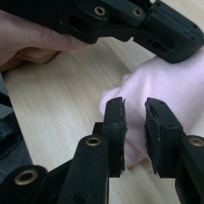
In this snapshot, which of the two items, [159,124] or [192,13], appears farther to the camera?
[192,13]

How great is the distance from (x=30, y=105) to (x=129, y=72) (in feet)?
0.28

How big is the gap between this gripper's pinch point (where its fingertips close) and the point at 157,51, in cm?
4.1

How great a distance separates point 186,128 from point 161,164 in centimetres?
5.4

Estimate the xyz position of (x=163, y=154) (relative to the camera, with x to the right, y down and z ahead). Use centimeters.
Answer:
(2.4, 2.1, 7.0)

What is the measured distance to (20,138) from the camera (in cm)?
21.1

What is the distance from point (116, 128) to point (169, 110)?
1.07 inches

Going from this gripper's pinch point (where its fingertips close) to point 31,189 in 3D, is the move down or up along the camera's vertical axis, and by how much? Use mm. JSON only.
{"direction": "down", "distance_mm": 18}

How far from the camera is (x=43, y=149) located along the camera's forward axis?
141 millimetres

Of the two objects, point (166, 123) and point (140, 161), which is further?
point (140, 161)

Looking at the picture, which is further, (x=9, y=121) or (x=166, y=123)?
(x=9, y=121)

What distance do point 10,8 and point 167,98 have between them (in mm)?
97

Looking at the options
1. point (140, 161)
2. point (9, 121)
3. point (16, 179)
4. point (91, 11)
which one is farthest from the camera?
point (9, 121)

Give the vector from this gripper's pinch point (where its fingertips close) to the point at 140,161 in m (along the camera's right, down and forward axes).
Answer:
(0.006, 0.032, 0.009)

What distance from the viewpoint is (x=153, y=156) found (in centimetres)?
7.9

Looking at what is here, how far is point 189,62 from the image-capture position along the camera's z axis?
0.374 feet

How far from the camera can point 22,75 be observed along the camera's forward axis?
17.4cm

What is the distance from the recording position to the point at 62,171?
0.06 meters

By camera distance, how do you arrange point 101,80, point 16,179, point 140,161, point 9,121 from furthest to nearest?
1. point 9,121
2. point 101,80
3. point 140,161
4. point 16,179

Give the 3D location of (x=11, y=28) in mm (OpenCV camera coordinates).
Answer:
(-53, -43, 113)

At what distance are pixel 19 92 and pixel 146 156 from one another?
0.410ft

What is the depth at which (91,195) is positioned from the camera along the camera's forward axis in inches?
1.85

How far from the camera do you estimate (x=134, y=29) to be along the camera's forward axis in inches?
4.00

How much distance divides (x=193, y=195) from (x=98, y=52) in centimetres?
13.4

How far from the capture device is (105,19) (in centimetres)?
8.9

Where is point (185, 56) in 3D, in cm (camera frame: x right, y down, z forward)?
(5.3, -2.9, 11.2)

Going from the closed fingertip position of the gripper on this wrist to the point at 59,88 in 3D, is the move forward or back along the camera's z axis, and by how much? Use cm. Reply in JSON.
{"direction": "forward", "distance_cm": 4.8}
